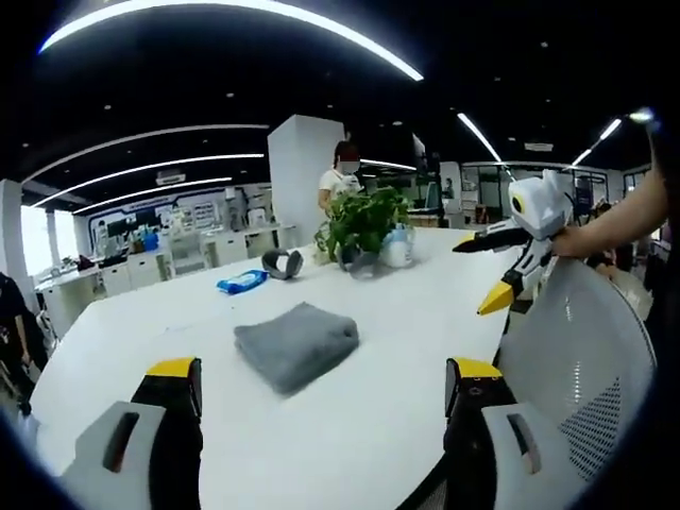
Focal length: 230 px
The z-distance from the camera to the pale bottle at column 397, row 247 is 30.4 inches.
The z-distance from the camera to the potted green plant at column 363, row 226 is 31.0 inches.
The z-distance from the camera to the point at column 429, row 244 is 44.1 inches.
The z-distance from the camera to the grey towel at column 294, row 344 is 13.2 inches.
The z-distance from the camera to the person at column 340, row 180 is 70.5 inches.
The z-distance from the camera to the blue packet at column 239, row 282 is 28.7 inches.
